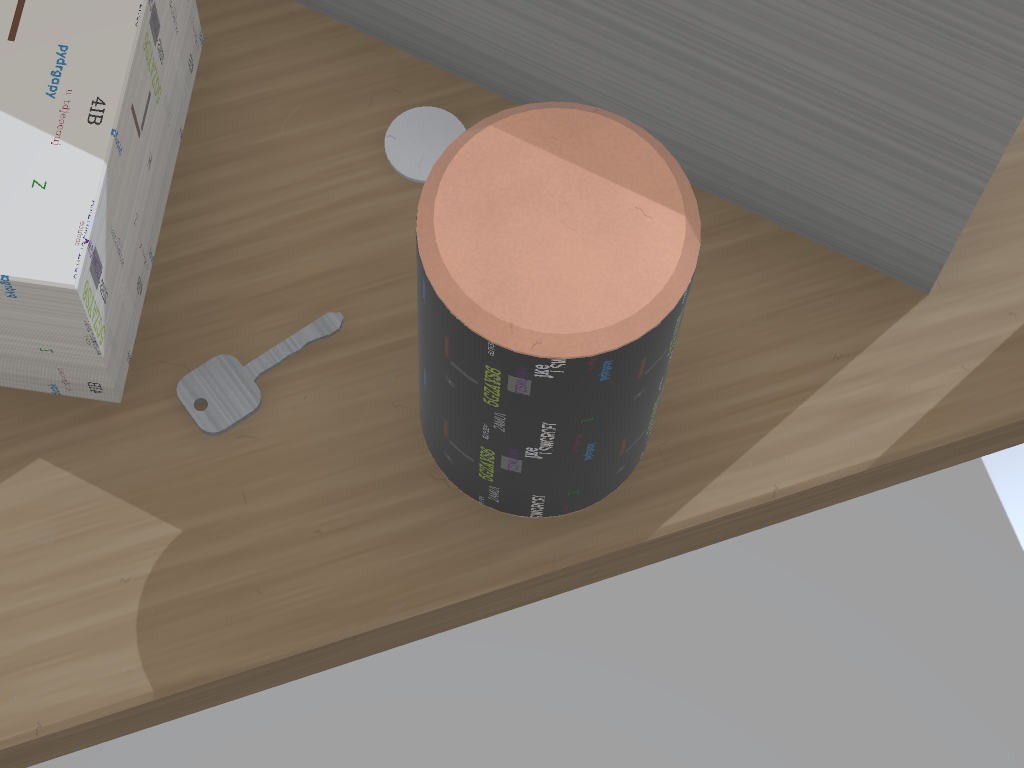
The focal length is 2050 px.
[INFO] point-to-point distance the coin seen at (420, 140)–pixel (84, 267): 13.5 cm
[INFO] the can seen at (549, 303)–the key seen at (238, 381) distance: 14.7 cm
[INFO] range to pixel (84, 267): 51.3 cm
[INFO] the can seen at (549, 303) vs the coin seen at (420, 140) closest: The can
